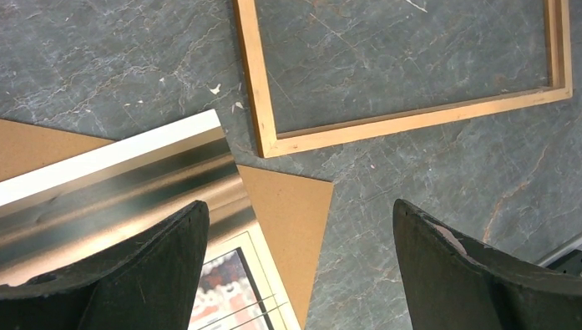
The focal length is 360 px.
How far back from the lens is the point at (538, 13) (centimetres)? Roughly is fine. 46 centimetres.
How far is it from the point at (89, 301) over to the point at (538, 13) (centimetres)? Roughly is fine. I'd say 58 centimetres.
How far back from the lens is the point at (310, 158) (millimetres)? It's about 369 millimetres away.
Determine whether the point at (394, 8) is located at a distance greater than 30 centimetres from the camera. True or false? True
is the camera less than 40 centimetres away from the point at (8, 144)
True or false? True
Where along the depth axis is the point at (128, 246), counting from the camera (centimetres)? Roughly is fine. The camera is 10 centimetres from the point at (128, 246).
